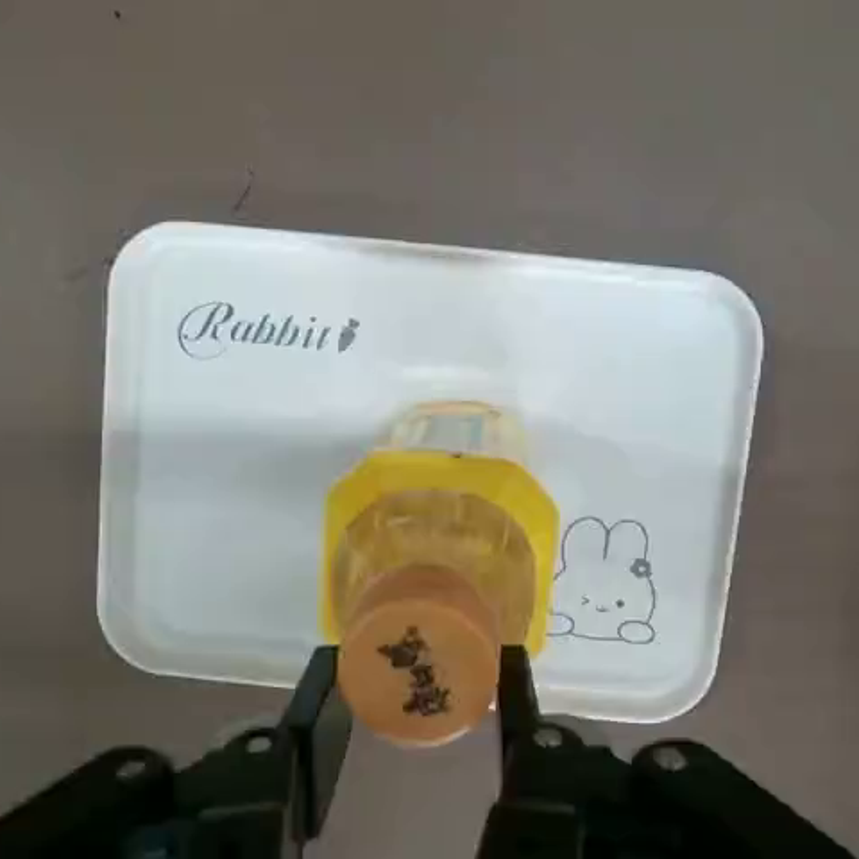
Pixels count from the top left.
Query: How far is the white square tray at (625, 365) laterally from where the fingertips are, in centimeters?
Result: I'd say 8.5 centimeters right.
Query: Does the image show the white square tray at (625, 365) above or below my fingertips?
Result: In the image, the white square tray at (625, 365) is above the fingertips.
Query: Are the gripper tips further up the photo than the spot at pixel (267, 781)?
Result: Yes.
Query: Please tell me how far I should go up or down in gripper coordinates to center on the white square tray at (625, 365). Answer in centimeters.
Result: Move the gripper 6.6 centimeters up.
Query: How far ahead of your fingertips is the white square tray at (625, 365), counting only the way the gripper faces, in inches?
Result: Around 7.2 inches forward.
